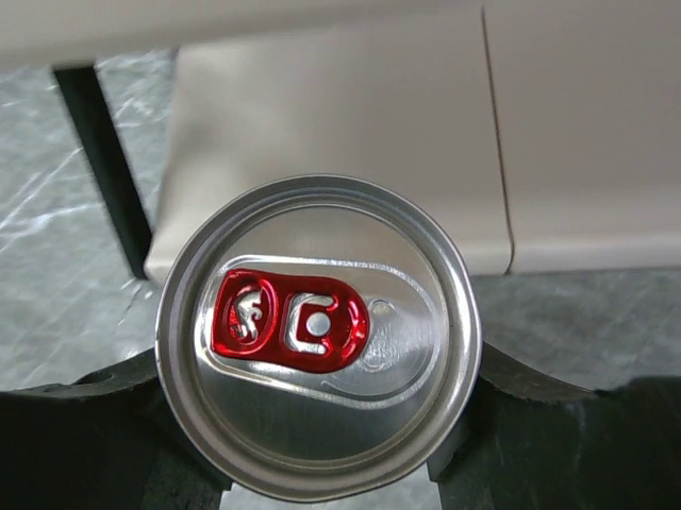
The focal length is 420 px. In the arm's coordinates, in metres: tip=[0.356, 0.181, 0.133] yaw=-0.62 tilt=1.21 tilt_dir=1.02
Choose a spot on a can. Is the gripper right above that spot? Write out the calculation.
Can: at (320, 340)
Going straight down, the gripper lands at: (333, 304)
Error right in the picture ≈ 0.014 m (as if seen from straight overhead; perspective puts the point's pixel left of the landing spot)
Error up in the picture ≈ -0.021 m
Picture right, in the arm's axes = (cos(yaw), sin(yaw)) = (cos(-0.62), sin(-0.62)) = (0.814, -0.581)
Picture up, in the arm's axes = (-sin(yaw), cos(yaw)) = (0.581, 0.814)
Move = error right * picture right + error up * picture up = 0.014 * (0.814, -0.581) + (-0.021) * (0.581, 0.814) = (-0.001, -0.025) m
Target = tip + move = (0.356, 0.181) + (-0.001, -0.025) = (0.355, 0.156) m
Length of the move = sqrt((-0.001)^2 + (-0.025)^2) = 0.025 m
Lined up (within 0.02 m)? 0.025 >= 0.02, so no
